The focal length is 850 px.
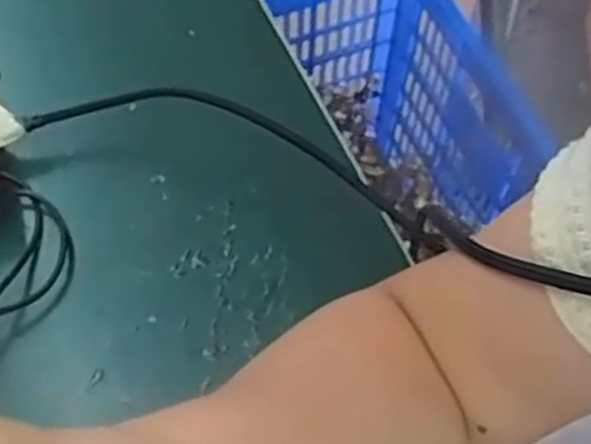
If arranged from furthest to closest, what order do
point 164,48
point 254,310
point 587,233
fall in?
1. point 164,48
2. point 254,310
3. point 587,233

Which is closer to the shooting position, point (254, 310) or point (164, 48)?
point (254, 310)

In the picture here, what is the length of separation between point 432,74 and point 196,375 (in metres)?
0.751

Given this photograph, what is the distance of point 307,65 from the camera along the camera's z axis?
3.783ft

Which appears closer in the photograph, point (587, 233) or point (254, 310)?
point (587, 233)

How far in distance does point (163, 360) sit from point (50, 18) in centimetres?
26.3

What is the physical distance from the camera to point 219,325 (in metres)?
0.441

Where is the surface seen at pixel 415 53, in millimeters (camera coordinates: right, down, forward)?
(155, -220, 1122)

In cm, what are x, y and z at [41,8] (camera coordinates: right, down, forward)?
(-17.2, -14.5, 56.2)

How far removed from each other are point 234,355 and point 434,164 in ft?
2.606

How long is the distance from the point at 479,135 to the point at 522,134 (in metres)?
0.090

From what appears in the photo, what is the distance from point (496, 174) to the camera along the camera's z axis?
1.035 metres

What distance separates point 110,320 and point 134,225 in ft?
0.192

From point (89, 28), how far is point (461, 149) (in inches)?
25.41

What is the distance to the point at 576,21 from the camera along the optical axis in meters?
1.322

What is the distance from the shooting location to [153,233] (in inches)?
18.41

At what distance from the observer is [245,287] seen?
45.1cm

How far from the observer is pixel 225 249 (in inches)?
18.17

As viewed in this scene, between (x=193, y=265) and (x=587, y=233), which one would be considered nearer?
(x=587, y=233)

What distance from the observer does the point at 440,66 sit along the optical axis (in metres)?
1.071

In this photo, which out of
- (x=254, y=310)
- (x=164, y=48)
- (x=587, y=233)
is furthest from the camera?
(x=164, y=48)

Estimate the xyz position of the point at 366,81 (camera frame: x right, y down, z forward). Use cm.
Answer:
(9.7, -19.3, 117.9)

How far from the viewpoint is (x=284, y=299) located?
0.450 metres
